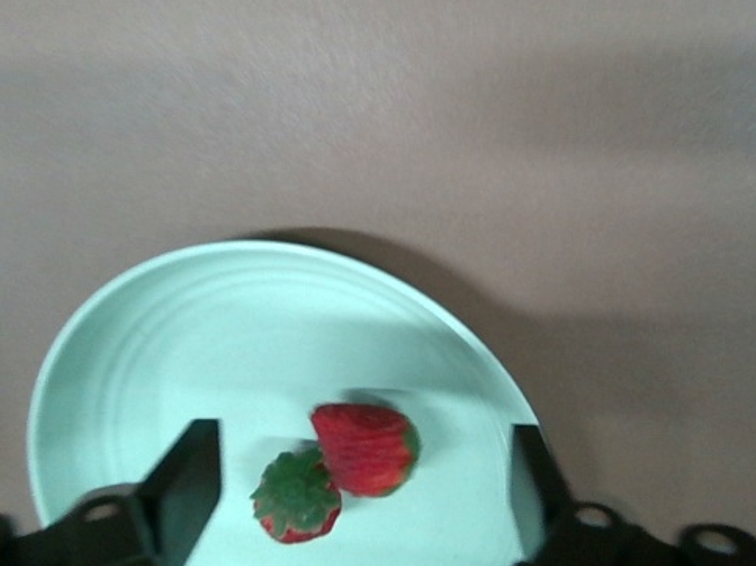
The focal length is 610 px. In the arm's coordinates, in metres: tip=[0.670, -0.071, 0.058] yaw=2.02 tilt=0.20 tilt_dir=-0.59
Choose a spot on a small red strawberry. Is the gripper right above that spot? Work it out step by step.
Small red strawberry: pixel (370, 443)
Going straight down, the gripper lands at: (401, 383)
Gap right in the image ≈ -0.007 m
Gap up in the image ≈ -0.014 m
Image right, in the arm's axes = (cos(yaw), sin(yaw)) = (cos(2.02), sin(2.02)) = (-0.434, 0.901)
Image up, in the arm's axes = (-sin(yaw), cos(yaw)) = (-0.901, -0.434)
Move = gap right × image right + gap up × image up = -0.007 × (-0.434, 0.901) + (-0.014) × (-0.901, -0.434) = (0.016, 0.000) m
New position = tip + move = (0.670, -0.071) + (0.016, 0.000) = (0.686, -0.071) m
Distance to move = √(0.016² + 0.000²) = 0.016 m
Lined up (within 0.02 m)? 0.016 < 0.02, so yes
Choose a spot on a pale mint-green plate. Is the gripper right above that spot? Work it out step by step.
Pale mint-green plate: pixel (248, 333)
Going straight down, the gripper lands at: (401, 383)
Gap right in the image ≈ -0.057 m
Gap up in the image ≈ 0.015 m
Image right, in the arm's axes = (cos(yaw), sin(yaw)) = (cos(2.02), sin(2.02)) = (-0.434, 0.901)
Image up, in the arm's axes = (-sin(yaw), cos(yaw)) = (-0.901, -0.434)
Move = gap right × image right + gap up × image up = -0.057 × (-0.434, 0.901) + 0.015 × (-0.901, -0.434) = (0.011, -0.058) m
New position = tip + move = (0.670, -0.071) + (0.011, -0.058) = (0.681, -0.129) m
Distance to move = √(0.011² + (-0.058)²) = 0.059 m
Lined up (within 0.02 m)? 0.059 ≥ 0.02, so no
